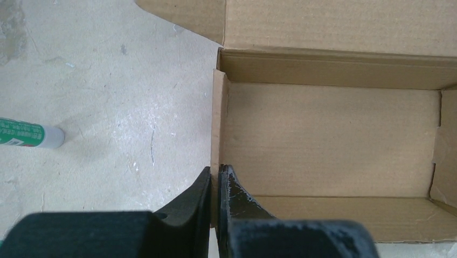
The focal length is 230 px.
- jaw tip to the box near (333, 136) distance: 10.0 centimeters.
- the glue stick depth estimate: 16.9 centimeters.
- required lateral move for the glue stick: Left.
